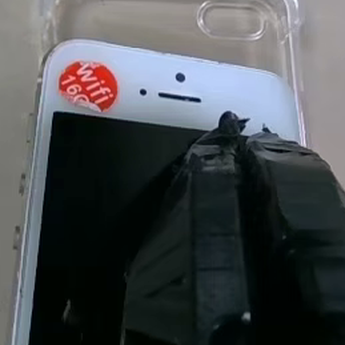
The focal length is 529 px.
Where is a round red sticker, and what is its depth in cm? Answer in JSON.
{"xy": [88, 84], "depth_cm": 9.8}
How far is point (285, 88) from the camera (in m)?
0.111
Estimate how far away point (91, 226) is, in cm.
9.3
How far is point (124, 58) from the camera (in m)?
0.101
